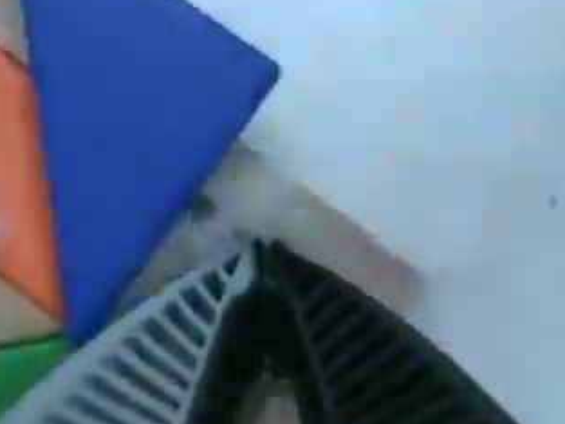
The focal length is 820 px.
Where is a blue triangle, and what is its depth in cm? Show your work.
Pixel: (150, 87)
Opposite edges: (41, 114), (275, 81)
Size in pixels = sqrt((275 - 41)^2 + (114 - 81)^2) = 236 px
True size ≈ 3.2 cm
Depth = focal length * true size / size in pixels = 820 * 3.2 / 236 = 11.1 cm
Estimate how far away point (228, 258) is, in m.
0.12
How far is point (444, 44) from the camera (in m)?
0.12
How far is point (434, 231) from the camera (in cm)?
11.8
